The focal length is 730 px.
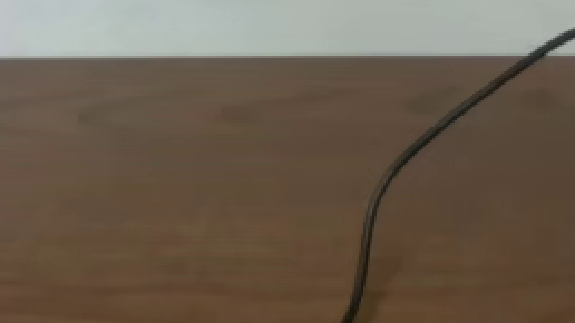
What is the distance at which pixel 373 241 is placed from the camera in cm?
39.8

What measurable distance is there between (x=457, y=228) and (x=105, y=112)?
0.949 ft

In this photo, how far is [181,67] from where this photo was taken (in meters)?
0.62

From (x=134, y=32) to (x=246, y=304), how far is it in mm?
342

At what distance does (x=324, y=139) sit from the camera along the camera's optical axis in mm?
503

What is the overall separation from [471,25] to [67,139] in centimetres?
32.1

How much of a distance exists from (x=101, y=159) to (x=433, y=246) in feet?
0.77

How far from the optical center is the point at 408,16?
1.952ft

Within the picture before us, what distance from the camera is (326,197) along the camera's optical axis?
1.441 ft

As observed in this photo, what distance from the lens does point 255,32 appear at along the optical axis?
2.042ft

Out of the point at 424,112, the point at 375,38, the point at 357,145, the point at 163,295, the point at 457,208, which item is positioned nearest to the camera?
the point at 163,295

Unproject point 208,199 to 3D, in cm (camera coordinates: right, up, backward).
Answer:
(-4.4, -2.3, -45.0)

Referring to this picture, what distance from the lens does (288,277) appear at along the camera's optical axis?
379 mm

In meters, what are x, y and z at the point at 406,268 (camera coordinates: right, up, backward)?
(0.063, -0.056, -0.375)

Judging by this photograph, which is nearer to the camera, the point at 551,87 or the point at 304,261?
the point at 304,261

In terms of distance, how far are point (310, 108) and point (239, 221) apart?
14.6 centimetres

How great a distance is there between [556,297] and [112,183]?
0.913 ft

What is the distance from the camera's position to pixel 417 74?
1.908 ft

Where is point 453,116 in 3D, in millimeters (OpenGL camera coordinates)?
(113, 30, -477)

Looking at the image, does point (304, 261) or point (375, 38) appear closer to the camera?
point (304, 261)

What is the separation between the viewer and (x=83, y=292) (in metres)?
0.39

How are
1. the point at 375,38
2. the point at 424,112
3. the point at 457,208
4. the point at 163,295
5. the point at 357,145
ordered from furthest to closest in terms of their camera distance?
the point at 375,38 → the point at 424,112 → the point at 357,145 → the point at 457,208 → the point at 163,295

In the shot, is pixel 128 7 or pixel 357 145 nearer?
pixel 357 145
